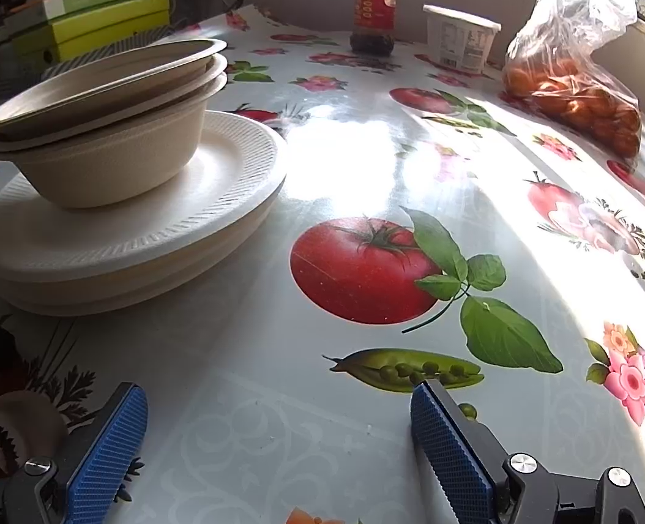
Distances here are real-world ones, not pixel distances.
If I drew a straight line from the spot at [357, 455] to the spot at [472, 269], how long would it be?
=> ~106 millimeters
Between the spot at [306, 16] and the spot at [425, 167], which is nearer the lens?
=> the spot at [425, 167]
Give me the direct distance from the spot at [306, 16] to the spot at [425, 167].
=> ~629 millimeters
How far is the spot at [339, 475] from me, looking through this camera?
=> ~101 millimeters
